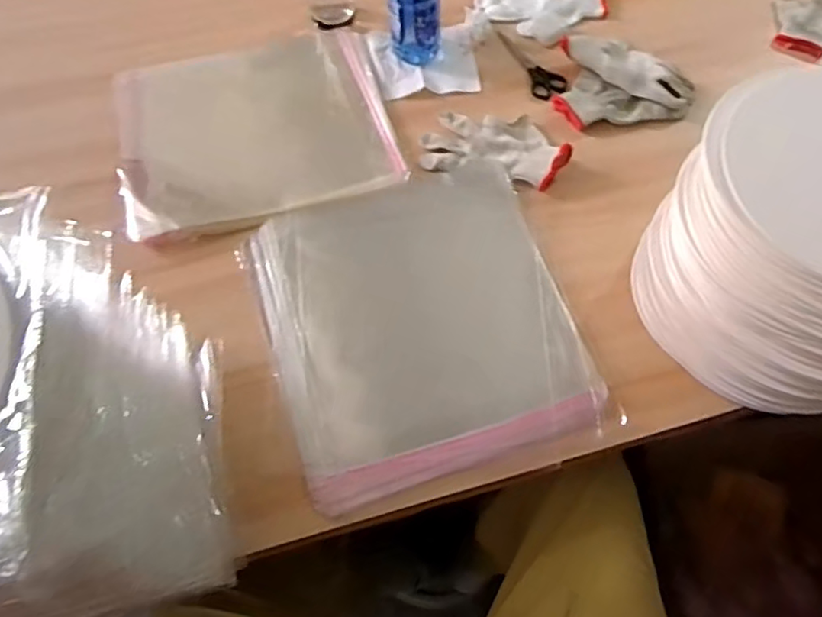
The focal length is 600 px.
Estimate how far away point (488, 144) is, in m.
0.752
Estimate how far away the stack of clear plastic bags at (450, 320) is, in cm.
66.4
